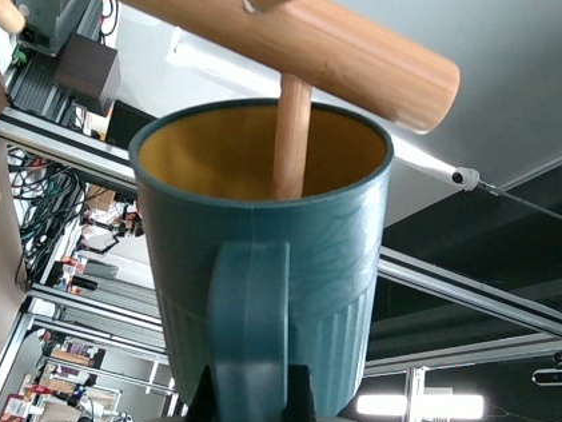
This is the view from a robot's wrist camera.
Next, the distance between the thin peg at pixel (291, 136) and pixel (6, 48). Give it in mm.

678 millimetres

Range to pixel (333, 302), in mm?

142 millimetres

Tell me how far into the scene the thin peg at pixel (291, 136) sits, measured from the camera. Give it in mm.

156 millimetres

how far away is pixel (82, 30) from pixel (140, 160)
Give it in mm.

782 millimetres

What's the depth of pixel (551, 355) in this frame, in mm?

1121 millimetres

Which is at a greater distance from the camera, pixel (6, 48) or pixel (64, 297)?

pixel (64, 297)

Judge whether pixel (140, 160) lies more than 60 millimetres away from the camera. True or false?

true

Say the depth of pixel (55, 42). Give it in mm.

693 millimetres

